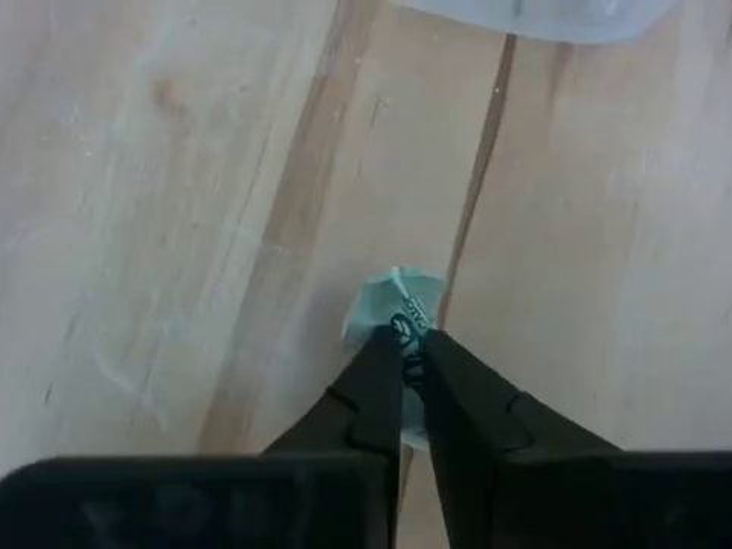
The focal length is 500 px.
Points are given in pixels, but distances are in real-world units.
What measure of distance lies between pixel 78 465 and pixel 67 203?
0.319 ft

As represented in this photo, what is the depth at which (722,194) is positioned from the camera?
0.376 ft

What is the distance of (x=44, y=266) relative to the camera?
0.113 meters

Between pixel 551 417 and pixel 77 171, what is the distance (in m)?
0.112

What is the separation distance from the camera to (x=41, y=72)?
11.8 cm

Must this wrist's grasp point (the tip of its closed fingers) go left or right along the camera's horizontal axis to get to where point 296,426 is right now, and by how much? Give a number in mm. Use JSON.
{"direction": "left", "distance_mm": 21}

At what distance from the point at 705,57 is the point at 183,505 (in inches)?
5.69

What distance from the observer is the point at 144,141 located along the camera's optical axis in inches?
4.58

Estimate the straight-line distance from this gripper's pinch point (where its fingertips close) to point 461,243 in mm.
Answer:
28

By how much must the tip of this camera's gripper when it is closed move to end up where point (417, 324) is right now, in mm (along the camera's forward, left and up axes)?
(-6, 1, 8)

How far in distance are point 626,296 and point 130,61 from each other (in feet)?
0.420

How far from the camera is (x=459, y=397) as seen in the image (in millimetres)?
75

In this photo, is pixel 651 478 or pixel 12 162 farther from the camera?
pixel 12 162

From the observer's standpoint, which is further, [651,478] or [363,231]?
[363,231]

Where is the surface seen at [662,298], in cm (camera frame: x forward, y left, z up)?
(11.2, -6.7, -0.5)

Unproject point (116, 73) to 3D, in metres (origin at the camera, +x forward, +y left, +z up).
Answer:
(0.118, 0.059, 0.048)

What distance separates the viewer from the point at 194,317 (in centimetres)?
11.2

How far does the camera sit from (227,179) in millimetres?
115

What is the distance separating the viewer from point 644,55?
118 mm

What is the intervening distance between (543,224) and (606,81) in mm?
39

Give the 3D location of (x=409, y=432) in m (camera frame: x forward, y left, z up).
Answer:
(0.103, -0.009, -0.032)

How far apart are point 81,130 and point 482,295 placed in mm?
100

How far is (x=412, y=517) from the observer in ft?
0.343

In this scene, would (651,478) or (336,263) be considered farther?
(336,263)
